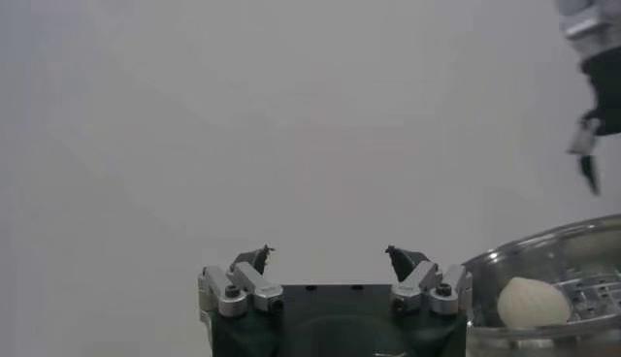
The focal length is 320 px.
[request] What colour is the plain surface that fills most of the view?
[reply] Pale grey or off-white
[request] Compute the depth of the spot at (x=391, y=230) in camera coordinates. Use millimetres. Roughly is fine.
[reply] About 681 mm
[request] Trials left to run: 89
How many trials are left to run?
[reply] There are 89 trials left to run.
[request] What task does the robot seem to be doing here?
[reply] It seems to be handling a bun-like item in a metal steamer or pan.
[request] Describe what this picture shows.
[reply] A dark gripper with silver metal parts is in front of a pale surface, with a round metal container holding a white bun-like item at the right and part of another robot arm above it.
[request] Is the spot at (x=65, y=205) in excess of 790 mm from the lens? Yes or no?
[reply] No
